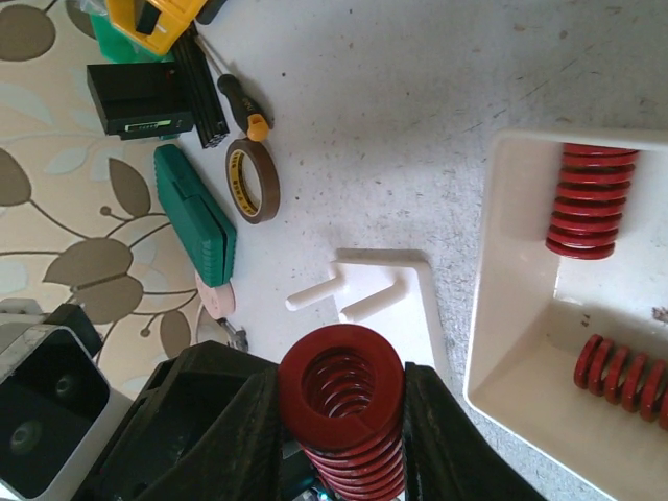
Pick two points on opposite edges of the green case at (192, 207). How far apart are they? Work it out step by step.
Physical size ≈ 24.5 cm
Opposite edges: (160, 147), (230, 276)
Size in pixels = √((230 - 160)² + (276 - 147)²) = 147 px
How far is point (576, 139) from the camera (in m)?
0.140
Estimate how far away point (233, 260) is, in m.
0.625
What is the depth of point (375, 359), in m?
0.091
